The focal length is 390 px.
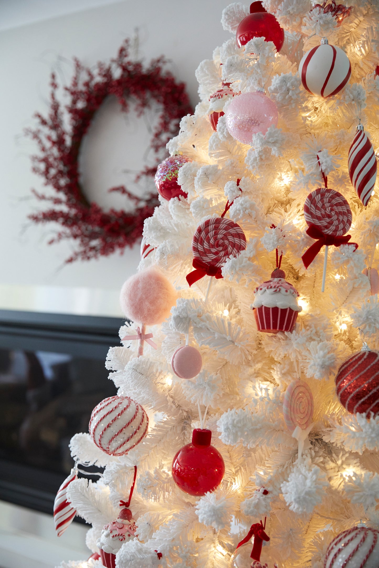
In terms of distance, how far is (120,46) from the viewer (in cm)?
152

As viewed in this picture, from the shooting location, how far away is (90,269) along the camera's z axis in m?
1.57

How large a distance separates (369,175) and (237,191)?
0.63 ft

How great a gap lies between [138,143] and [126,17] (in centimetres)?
51

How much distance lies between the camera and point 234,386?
65 centimetres

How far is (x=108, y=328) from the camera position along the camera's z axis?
147 cm

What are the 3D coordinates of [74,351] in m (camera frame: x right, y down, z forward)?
(-0.46, 0.27, 1.57)

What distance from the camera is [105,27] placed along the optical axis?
1.57m

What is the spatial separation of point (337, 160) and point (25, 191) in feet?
5.06

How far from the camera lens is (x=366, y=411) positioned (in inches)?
19.8

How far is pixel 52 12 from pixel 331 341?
1.86m

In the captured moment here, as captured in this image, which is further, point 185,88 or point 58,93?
point 58,93

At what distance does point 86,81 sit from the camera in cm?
154

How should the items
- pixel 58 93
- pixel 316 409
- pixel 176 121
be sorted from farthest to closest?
pixel 58 93 > pixel 176 121 > pixel 316 409

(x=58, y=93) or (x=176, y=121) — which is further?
(x=58, y=93)

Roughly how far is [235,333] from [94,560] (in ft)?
1.82

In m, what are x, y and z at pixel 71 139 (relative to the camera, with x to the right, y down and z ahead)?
(-0.48, -0.59, 1.58)

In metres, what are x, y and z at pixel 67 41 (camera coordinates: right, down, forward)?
(-0.52, -1.03, 1.65)

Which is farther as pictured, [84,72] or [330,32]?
[84,72]

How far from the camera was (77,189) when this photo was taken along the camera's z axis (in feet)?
5.11

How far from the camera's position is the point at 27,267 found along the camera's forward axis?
1734mm

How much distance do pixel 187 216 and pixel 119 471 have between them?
463mm

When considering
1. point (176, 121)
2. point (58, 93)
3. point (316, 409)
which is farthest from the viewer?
point (58, 93)
